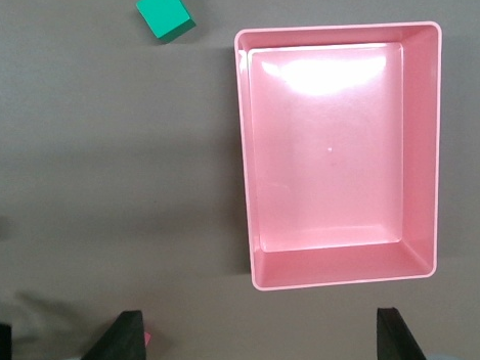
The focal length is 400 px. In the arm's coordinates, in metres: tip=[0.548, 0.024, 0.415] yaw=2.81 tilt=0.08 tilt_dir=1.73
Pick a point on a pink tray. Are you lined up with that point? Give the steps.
Pink tray: pixel (340, 101)
Spot straight below the gripper: (265, 159)
Gap right in the image ≈ 0.107 m
Gap up in the image ≈ 0.080 m
Image right, in the arm's axes = (cos(yaw), sin(yaw)) = (cos(2.81), sin(2.81)) = (-0.946, 0.326)
Image up, in the arm's axes = (-sin(yaw), cos(yaw)) = (-0.326, -0.946)
Move = gap right * image right + gap up * image up = 0.107 * (-0.946, 0.326) + 0.080 * (-0.326, -0.946) = (-0.127, -0.041) m
New position = tip + move = (0.548, 0.024) + (-0.127, -0.041) = (0.421, -0.017) m
Length of the move = sqrt((-0.127)^2 + (-0.041)^2) = 0.133 m
Lined up (within 0.02 m)? 0.133 >= 0.02, so no
